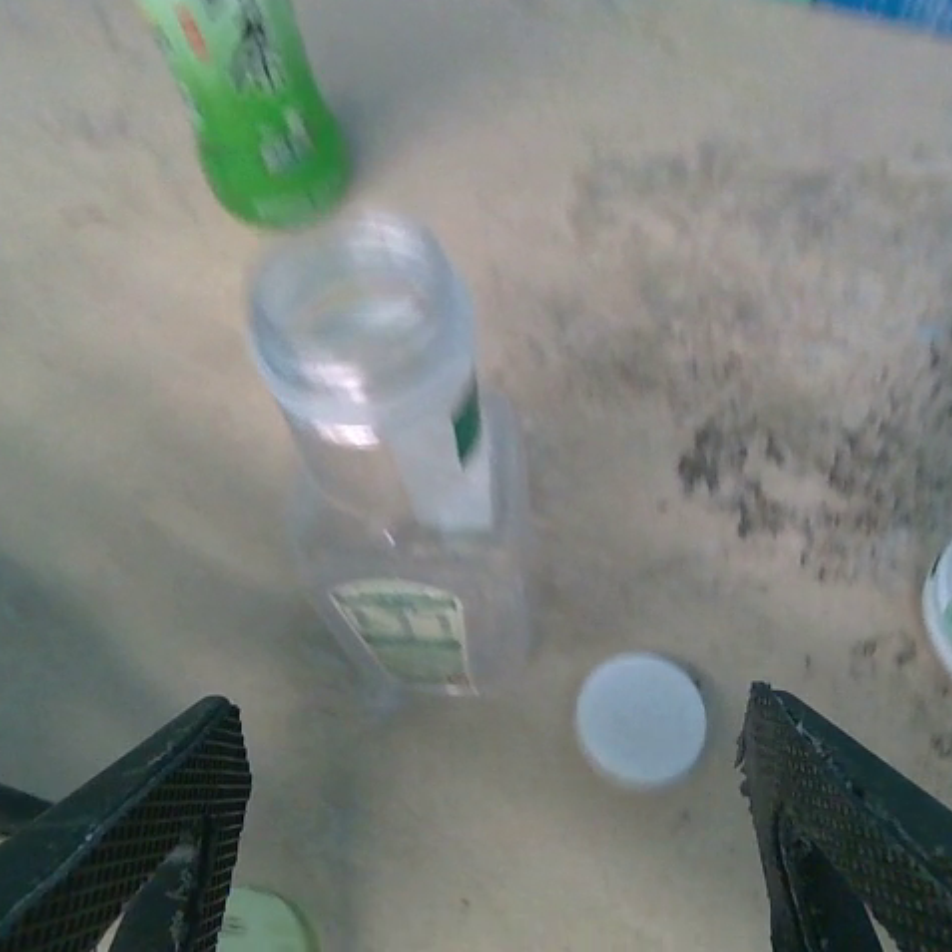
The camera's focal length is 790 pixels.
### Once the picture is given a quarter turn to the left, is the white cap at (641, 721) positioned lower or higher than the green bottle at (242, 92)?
higher

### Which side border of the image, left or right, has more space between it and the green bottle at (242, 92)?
right

